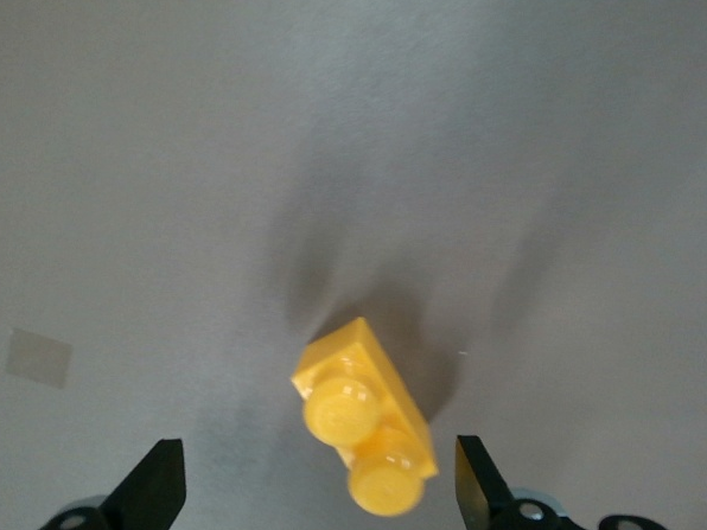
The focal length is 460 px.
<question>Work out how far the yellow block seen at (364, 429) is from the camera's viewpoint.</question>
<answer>Roughly 16.0cm from the viewpoint.</answer>
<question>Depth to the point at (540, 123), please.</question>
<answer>Close to 19.2cm.</answer>
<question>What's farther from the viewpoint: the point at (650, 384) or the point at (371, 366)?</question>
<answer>I'd go with the point at (650, 384).</answer>
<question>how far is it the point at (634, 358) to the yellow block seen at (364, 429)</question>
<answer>Around 13.0cm.</answer>
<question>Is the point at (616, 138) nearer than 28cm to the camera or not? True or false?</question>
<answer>true</answer>
